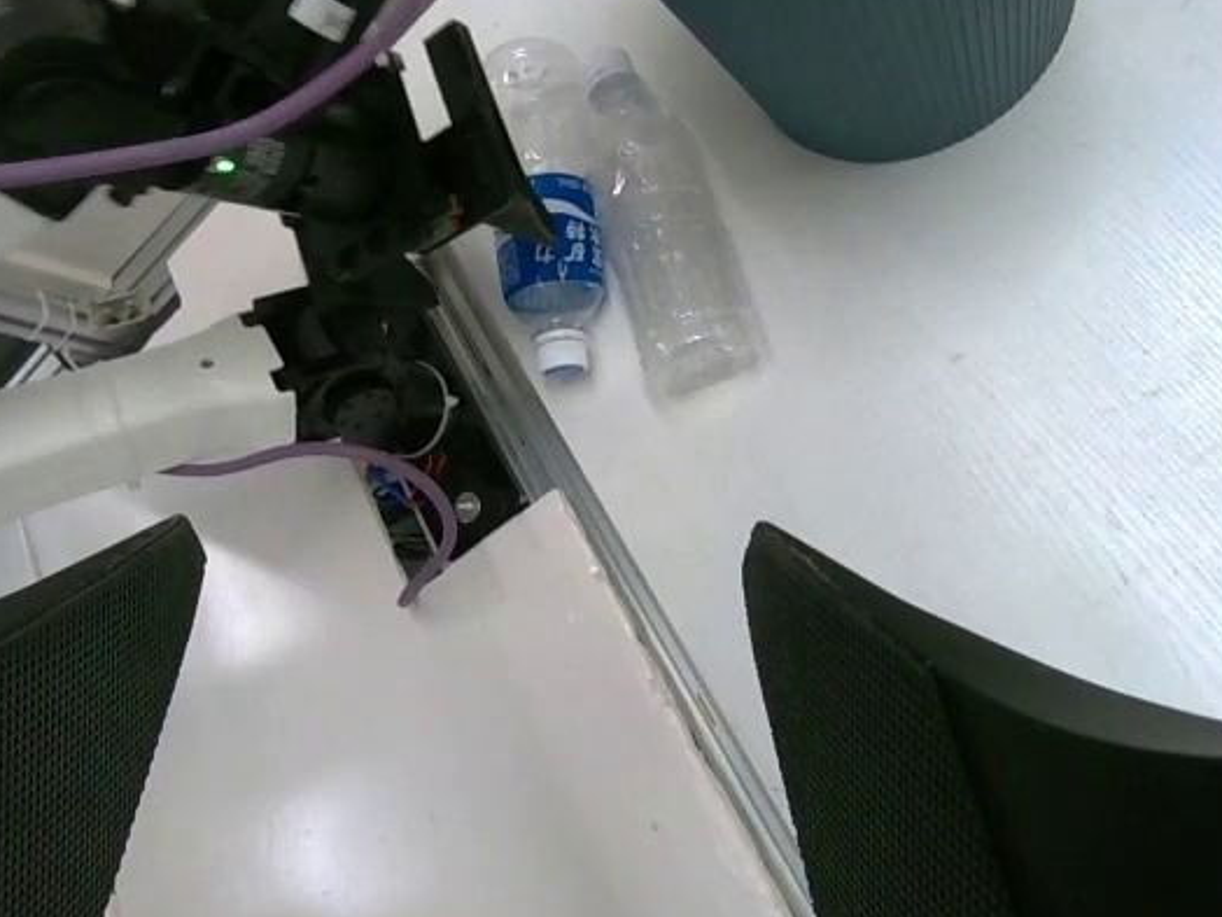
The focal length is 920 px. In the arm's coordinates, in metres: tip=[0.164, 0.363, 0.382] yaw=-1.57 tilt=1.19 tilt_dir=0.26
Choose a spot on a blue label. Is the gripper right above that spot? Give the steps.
Blue label: pixel (525, 264)
Where the gripper would land: (895, 606)
Offset right in the image ≈ -0.175 m
Offset up in the image ≈ 0.194 m
Image right, in the arm's axes = (cos(yaw), sin(yaw)) = (cos(-1.57), sin(-1.57)) = (0.001, -1.000)
Image up, in the arm's axes = (-sin(yaw), cos(yaw)) = (1.000, 0.001)
Move = offset right × image right + offset up × image up = -0.175 × (0.001, -1.000) + 0.194 × (1.000, 0.001) = (0.194, 0.175) m
Target = tip + move = (0.164, 0.363) + (0.194, 0.175) = (0.358, 0.538) m
Distance to move = √(0.194² + 0.175²) = 0.261 m
Lined up (within 0.02 m)? 0.261 ≥ 0.02, so no
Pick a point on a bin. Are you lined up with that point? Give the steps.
Bin: pixel (889, 3)
Where the gripper would land: (895, 606)
Offset right in the image ≈ 0.046 m
Offset up in the image ≈ 0.212 m
Image right, in the arm's axes = (cos(yaw), sin(yaw)) = (cos(-1.57), sin(-1.57)) = (0.001, -1.000)
Image up, in the arm's axes = (-sin(yaw), cos(yaw)) = (1.000, 0.001)
Move = offset right × image right + offset up × image up = 0.046 × (0.001, -1.000) + 0.212 × (1.000, 0.001) = (0.212, -0.046) m
Target = tip + move = (0.164, 0.363) + (0.212, -0.046) = (0.376, 0.317) m
Distance to move = √(0.212² + (-0.046)²) = 0.217 m
Lined up (within 0.02 m)? 0.217 ≥ 0.02, so no
